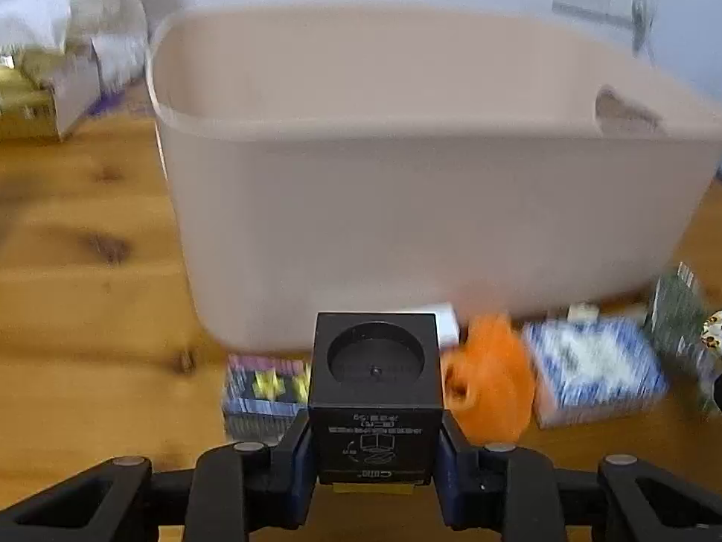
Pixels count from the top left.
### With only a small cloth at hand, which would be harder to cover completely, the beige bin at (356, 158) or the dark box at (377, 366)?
The beige bin.

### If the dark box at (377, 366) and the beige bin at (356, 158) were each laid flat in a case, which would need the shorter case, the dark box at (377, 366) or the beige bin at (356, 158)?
The dark box.

